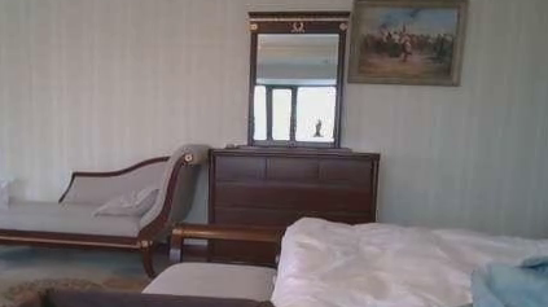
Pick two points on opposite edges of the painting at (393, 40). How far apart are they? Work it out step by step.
True size ~ 79.4 cm
Endpoints: (351, 39), (462, 42)
Apparent size = sqrt((462 - 351)**2 + (42 - 39)**2) = 111 px
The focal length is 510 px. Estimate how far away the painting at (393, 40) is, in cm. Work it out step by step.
Depth = focal length * true size / apparent size = 510 * 79.4 / 111 = 364.8 cm
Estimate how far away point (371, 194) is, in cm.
343.5
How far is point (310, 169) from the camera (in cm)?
346.3
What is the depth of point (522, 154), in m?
3.722
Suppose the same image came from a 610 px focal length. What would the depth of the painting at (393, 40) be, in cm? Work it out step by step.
Depth = focal length * true size / apparent size = 610 * 79.4 / 111 = 436.3 cm
